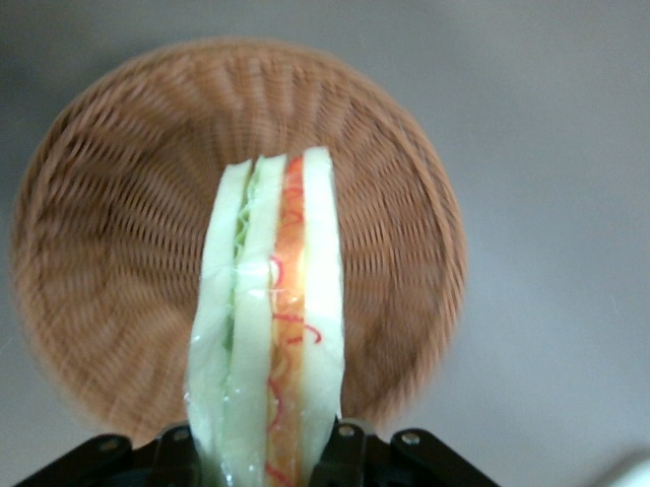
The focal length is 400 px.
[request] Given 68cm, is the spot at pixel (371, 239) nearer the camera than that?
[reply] yes
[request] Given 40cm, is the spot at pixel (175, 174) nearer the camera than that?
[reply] yes
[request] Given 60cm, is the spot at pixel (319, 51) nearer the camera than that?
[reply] yes
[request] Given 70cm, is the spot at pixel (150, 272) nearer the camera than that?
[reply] yes
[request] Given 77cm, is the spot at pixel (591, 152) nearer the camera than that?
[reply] yes
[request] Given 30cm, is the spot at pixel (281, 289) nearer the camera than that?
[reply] yes
